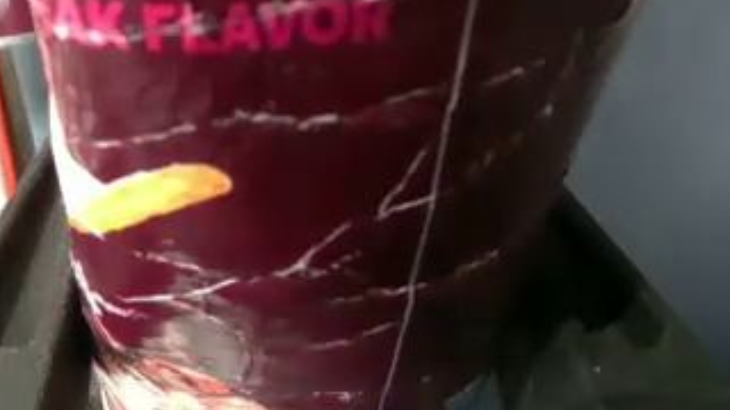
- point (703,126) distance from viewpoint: 12.0 inches
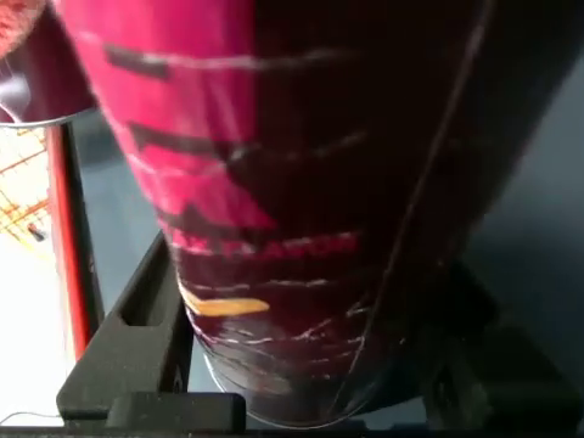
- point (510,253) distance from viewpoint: 7.2 inches
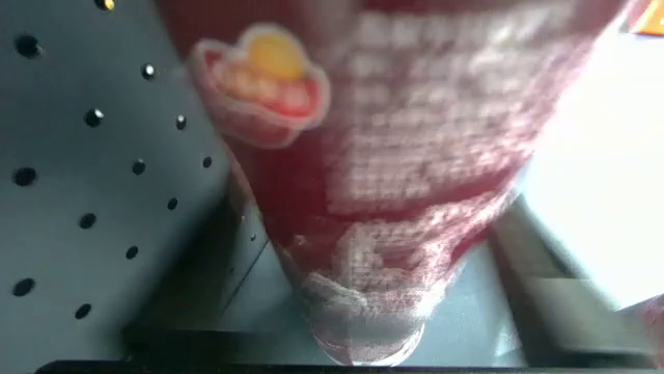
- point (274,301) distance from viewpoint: 7.9 inches
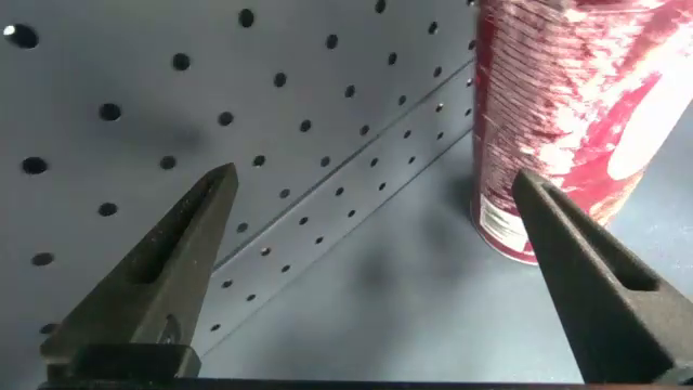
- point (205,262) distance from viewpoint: 3.9 inches
